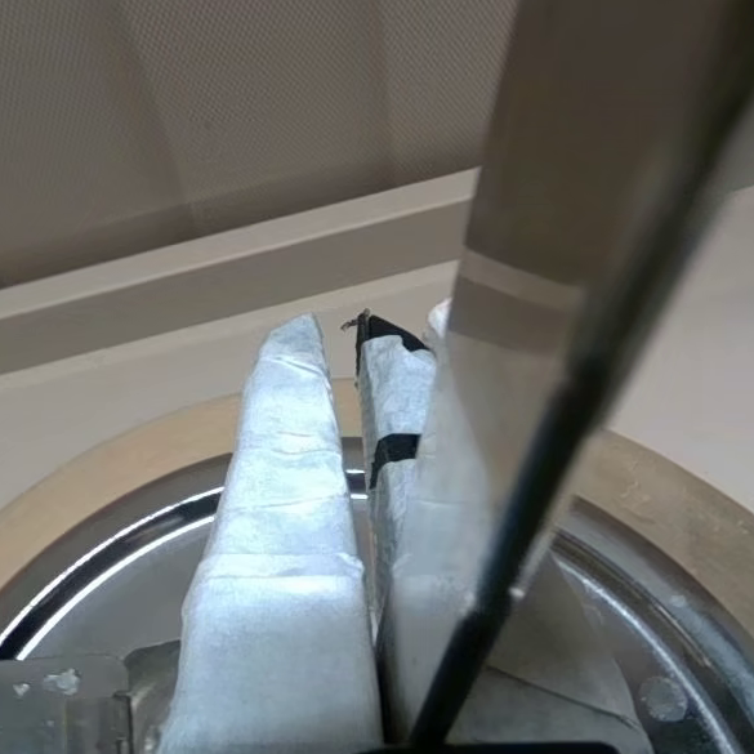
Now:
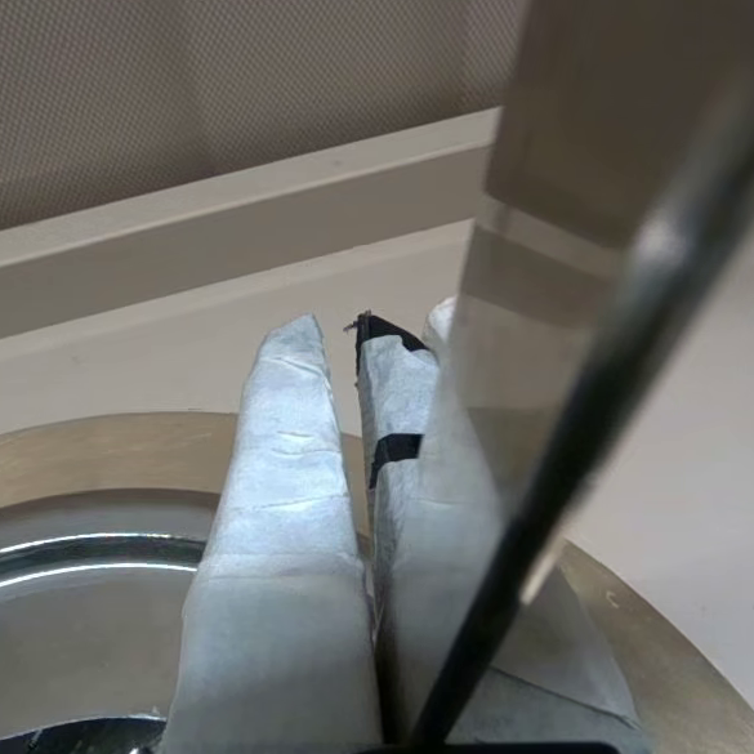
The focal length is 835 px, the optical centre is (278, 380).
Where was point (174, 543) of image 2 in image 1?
hidden
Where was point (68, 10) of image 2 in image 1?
[297, 57]
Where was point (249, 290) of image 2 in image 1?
[424, 281]
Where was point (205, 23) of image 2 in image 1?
[399, 64]
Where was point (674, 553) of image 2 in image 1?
out of view
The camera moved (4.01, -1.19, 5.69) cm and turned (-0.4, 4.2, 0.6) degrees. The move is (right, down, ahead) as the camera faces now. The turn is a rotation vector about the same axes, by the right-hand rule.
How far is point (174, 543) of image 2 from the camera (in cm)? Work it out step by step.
In image 1: hidden, so can't triangulate
Estimated depth ≈ 19.7 cm
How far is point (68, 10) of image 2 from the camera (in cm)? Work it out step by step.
In image 1: (297, 57)
Lens distortion: small
Without the rotation = (297, 57) rotated by (0.4, -4.2, -0.6) degrees = (232, 50)
Shift in x = 232 - 68 = 164 px
Pixels from centre = 232 - 278 = -46 px
Depth = (focal length × move right - pixels from centre × move ahead) / shift = (835 × 4.01 - (-46) × 5.69) / 164 = (3348.35 - (-261.74)) / 164 = 3610.09 / 164 = 22.0 cm
